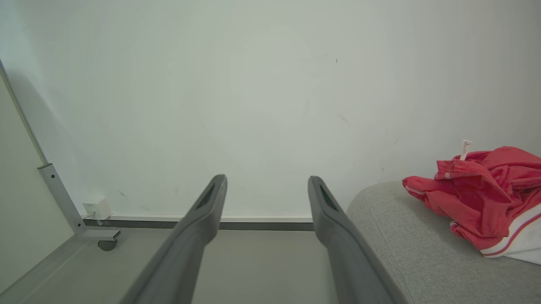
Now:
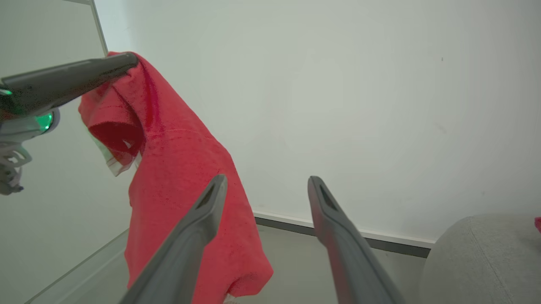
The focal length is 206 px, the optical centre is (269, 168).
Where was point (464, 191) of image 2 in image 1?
[368, 169]
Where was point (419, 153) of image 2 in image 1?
[330, 141]
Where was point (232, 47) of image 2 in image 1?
[146, 49]
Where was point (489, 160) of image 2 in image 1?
[382, 141]
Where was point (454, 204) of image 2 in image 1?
[363, 181]
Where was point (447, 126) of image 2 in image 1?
[347, 116]
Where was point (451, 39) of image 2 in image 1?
[340, 43]
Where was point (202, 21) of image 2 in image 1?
[110, 22]
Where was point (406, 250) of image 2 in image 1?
hidden
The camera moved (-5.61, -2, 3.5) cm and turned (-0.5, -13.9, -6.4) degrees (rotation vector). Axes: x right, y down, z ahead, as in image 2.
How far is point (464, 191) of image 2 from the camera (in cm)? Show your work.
Same point in image 1: (368, 169)
Lens distortion: too large to triangulate
Depth ~ 53.6 cm
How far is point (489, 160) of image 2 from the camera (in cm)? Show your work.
Same point in image 1: (382, 141)
Lens distortion: too large to triangulate
Depth ~ 48.5 cm
